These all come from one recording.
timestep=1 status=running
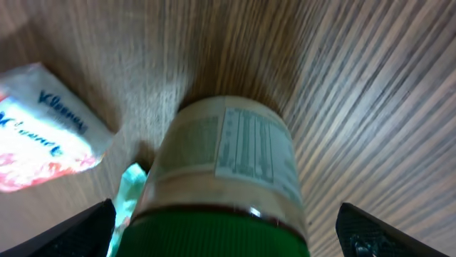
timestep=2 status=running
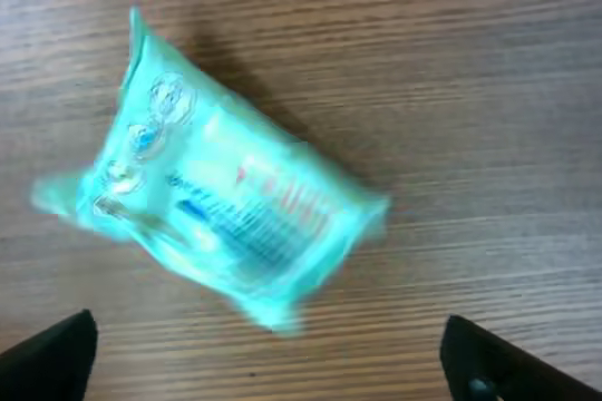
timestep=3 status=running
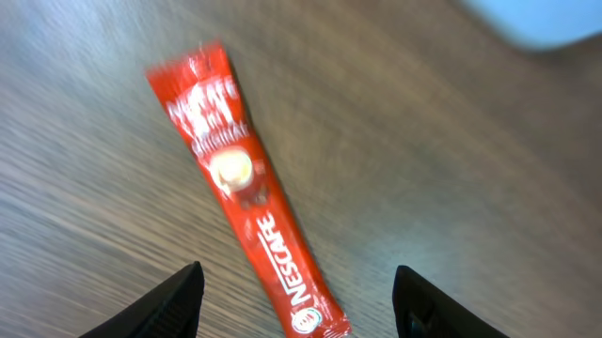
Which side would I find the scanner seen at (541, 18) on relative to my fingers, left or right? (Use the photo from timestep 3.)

right

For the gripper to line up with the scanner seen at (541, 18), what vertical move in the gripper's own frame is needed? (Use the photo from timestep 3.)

3.0 inches up

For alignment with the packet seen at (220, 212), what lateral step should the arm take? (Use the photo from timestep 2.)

0.7 inches left

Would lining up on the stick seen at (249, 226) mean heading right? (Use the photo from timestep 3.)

nope

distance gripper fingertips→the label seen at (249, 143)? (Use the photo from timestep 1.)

1.3 inches

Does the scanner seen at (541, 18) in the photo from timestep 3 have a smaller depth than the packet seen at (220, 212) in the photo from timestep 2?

nope

